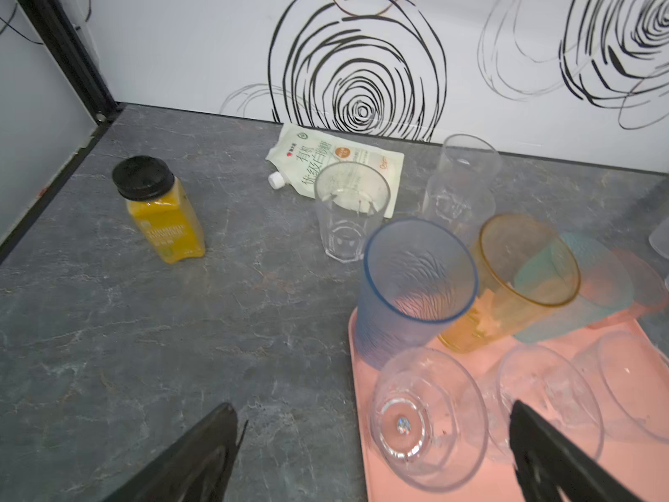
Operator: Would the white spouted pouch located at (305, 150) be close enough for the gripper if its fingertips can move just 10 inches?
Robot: no
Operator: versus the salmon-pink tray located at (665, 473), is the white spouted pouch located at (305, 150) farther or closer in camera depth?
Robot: farther
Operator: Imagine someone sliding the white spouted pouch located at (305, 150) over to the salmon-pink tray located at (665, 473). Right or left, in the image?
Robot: right
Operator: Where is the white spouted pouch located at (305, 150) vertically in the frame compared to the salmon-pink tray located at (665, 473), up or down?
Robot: up
